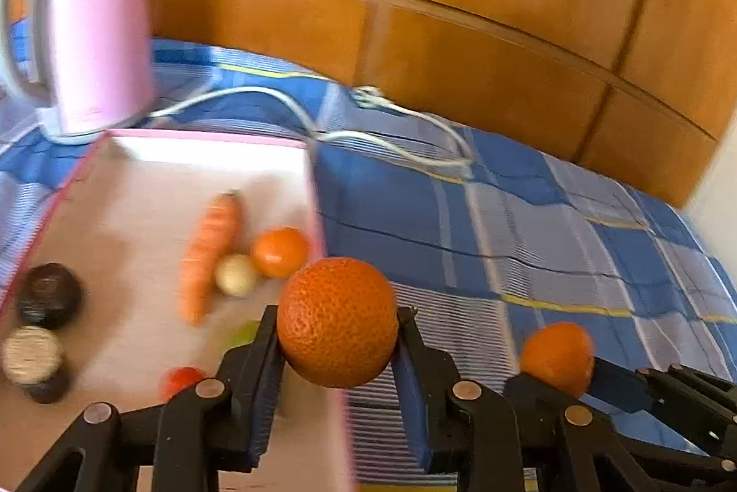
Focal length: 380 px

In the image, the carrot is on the left.
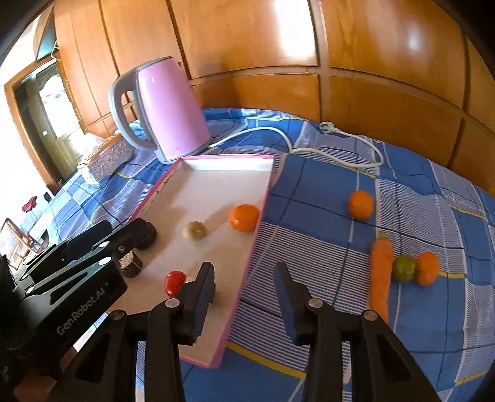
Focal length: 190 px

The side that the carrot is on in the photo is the right.
